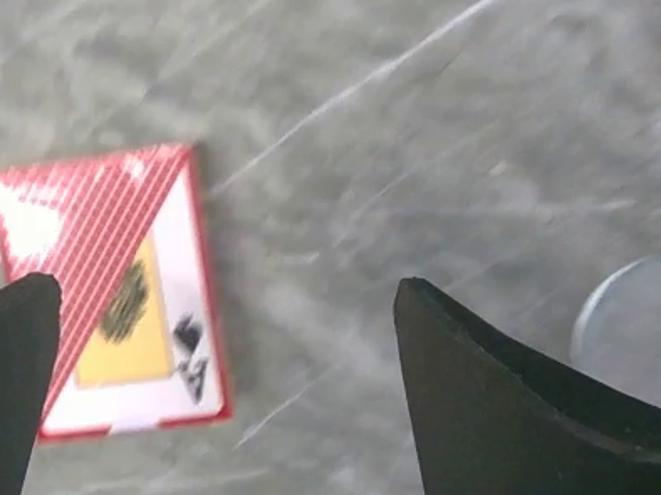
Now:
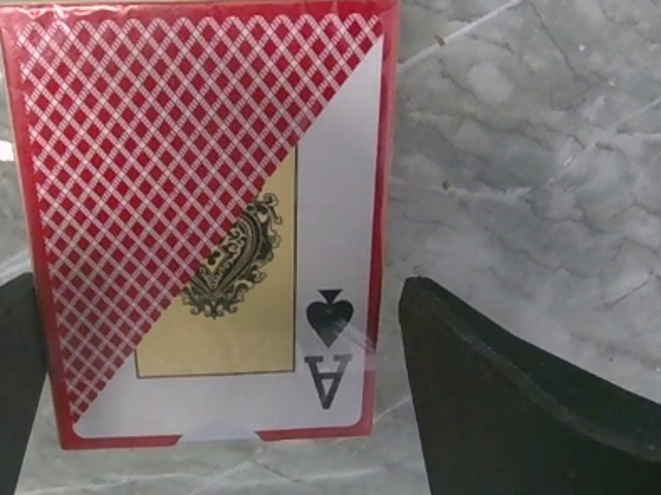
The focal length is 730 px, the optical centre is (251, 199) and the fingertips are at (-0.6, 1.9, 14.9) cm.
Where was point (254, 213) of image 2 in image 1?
[131, 274]
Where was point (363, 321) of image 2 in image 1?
[209, 336]
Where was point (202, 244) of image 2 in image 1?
[103, 297]
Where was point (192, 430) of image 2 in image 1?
[116, 422]
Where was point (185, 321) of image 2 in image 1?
[100, 348]
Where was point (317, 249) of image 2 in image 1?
[173, 292]
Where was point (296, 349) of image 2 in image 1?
[170, 360]
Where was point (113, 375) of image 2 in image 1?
[62, 389]
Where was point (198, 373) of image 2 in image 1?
[113, 382]
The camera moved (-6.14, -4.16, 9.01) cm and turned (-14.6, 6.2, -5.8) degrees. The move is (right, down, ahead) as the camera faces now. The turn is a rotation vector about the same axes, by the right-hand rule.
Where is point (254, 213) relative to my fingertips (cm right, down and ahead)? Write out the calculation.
In image 1: (131, 274)
Lens distortion: small
With the camera's turn undone = (131, 274) rotated by (14.6, -6.2, 5.8) degrees = (49, 69)
Shift in x = 49 − 254 = -205 px
Pixels from centre = 49 − 251 = -202 px
Depth = (focal length × move right − pixels from centre × move ahead) / shift = (730 × (-6.14) − (-202) × 9.01) / (-205) = (-4482.2 − (-1820.02)) / (-205) = -2662.18 / (-205) = 13.0 cm
Right of the camera = (x − centre x) × depth / focal length = (254 − 251) × 13.0 / 730 = 0.1 cm
Down from the camera = (y − centre y) × depth / focal length = (213 − 199) × 13.0 / 730 = 0.2 cm
From the fingertips = (right, down, depth) − fingertips = (0.1, 0.2, 13.0) − (-0.6, 1.9, 14.9) = (0.7, -1.7, -1.9) cm
Would closing now pinch that exact spot? no
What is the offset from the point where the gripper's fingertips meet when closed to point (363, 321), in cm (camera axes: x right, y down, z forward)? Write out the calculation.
In image 1: (209, 336)
Lens distortion: small
With the camera's turn undone = (209, 336) rotated by (14.6, -6.2, 5.8) degrees = (126, 140)
Shift in x = 126 − 363 = -237 px
Pixels from centre = 126 − 251 = -125 px
Depth = (focal length × move right − pixels from centre × move ahead) / shift = (730 × (-6.14) − (-125) × 9.01) / (-237) = (-4482.2 − (-1126.25)) / (-237) = -3355.95 / (-237) = 14.2 cm
Right of the camera = (x − centre x) × depth / focal length = (363 − 251) × 14.2 / 730 = 2.2 cm
Down from the camera = (y − centre y) × depth / focal length = (321 − 199) × 14.2 / 730 = 2.4 cm
From the fingertips = (right, down, depth) − fingertips = (2.2, 2.4, 14.2) − (-0.6, 1.9, 14.9) = (2.8, 0.5, -0.7) cm
Would closing now pinch that exact spot? maybe
